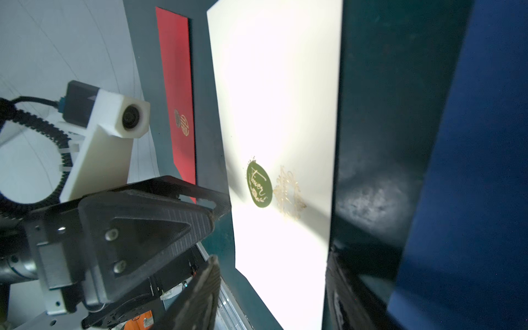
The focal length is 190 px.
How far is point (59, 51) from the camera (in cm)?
37.9
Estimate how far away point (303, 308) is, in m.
0.121
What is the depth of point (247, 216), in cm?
15.6
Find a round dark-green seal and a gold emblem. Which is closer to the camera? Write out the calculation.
Round dark-green seal: at (259, 182), depth: about 13.1 cm
Gold emblem: at (286, 191), depth: about 11.0 cm
Compare the depths: 11.0 < 13.1
Closer: gold emblem
